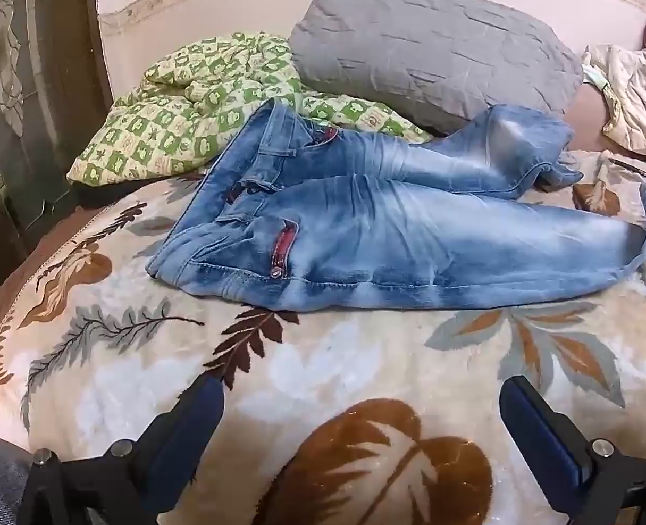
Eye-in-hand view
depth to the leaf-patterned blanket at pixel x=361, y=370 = 19.9 cm.
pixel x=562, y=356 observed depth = 17.6 cm.
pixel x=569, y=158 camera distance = 44.8 cm.
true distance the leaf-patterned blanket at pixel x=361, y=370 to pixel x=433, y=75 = 49.8 cm.
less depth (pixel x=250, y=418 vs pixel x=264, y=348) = Pixel x=250, y=418.
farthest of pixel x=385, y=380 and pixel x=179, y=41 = Pixel x=179, y=41.
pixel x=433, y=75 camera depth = 46.7 cm.
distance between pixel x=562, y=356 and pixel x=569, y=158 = 46.8 cm.
